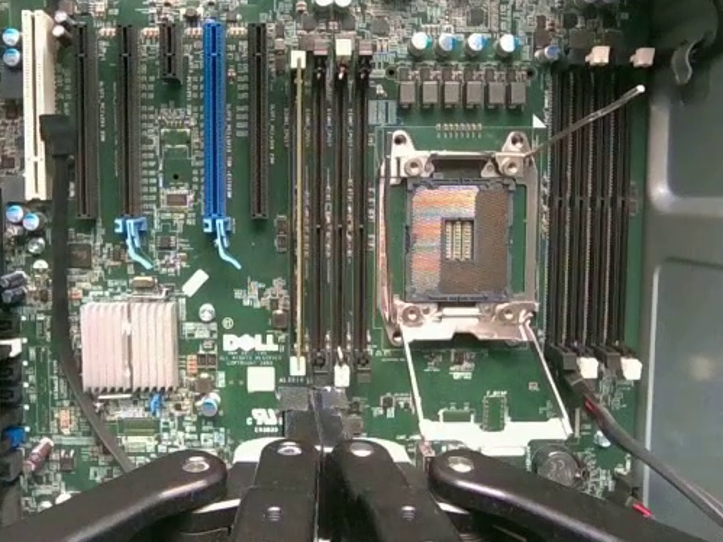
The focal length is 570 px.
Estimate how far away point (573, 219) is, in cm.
27.2
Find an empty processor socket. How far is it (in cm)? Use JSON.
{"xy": [458, 234], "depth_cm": 27.4}
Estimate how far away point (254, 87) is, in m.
0.27
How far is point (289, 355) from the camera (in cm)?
27.9
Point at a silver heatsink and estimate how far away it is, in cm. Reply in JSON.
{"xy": [128, 345], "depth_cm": 27.2}
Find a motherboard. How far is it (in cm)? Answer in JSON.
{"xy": [254, 299], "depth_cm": 27.8}
